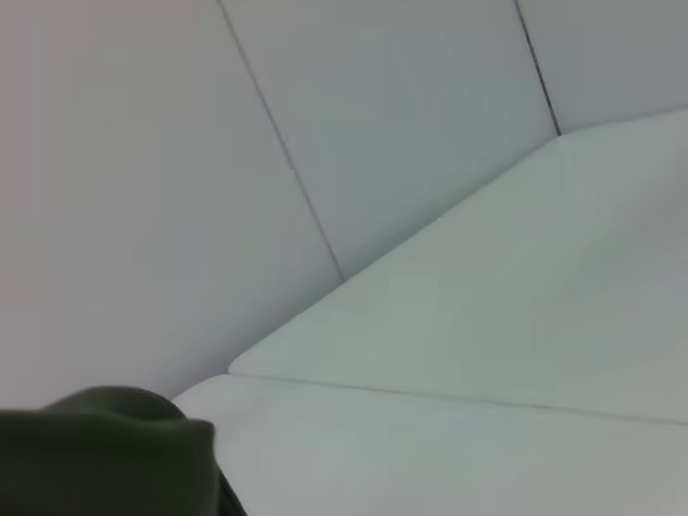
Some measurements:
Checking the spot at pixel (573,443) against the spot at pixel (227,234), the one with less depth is the spot at pixel (573,443).
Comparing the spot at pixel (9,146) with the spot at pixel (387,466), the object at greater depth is the spot at pixel (9,146).
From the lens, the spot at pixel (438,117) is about 43.4 in away.
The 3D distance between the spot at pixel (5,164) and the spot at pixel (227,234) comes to 8.8 in.
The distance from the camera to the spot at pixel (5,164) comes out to 32.3 in.
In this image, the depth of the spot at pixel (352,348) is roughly 31.6 in.
